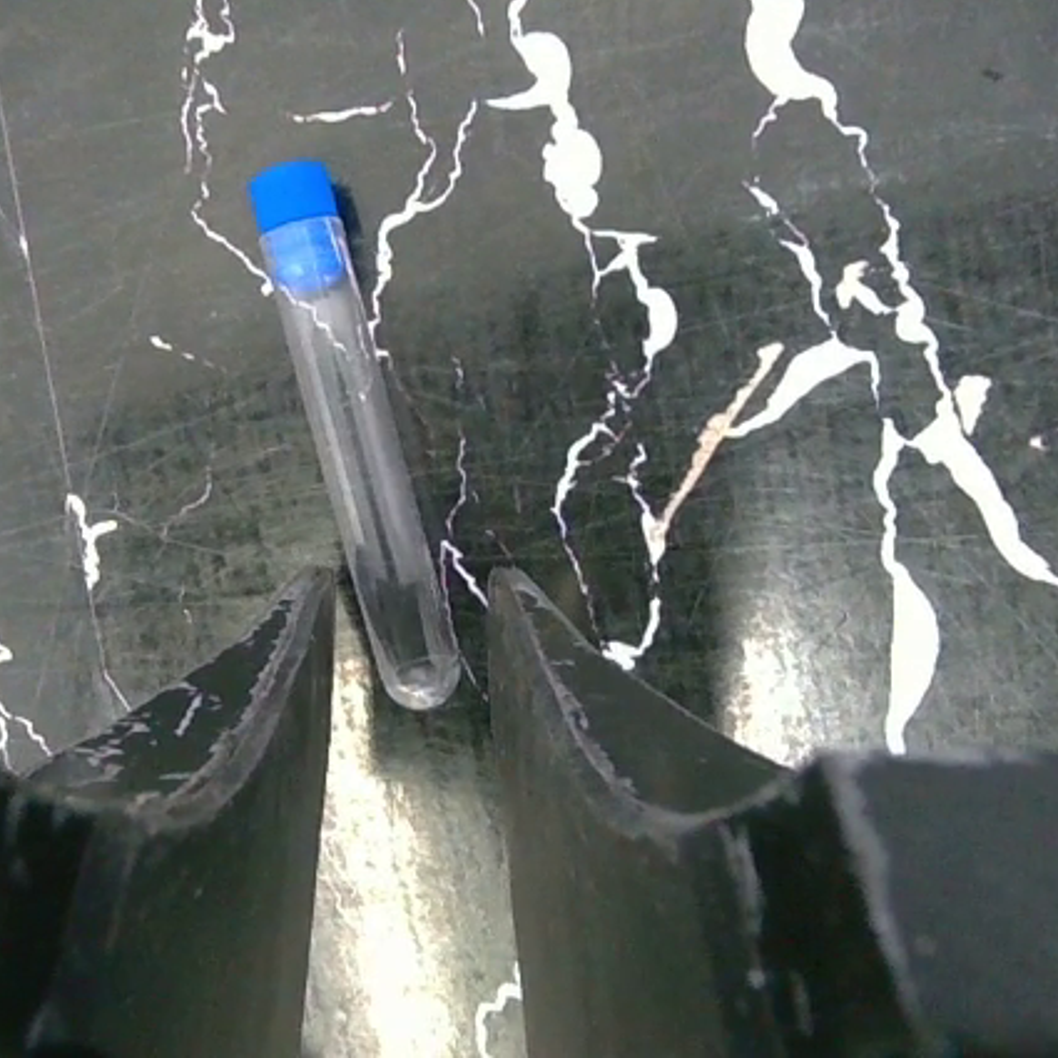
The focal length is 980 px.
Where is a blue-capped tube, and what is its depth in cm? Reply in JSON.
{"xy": [402, 608], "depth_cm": 15.4}
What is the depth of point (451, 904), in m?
0.16
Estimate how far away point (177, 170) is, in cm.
16.1
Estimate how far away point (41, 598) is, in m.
0.17
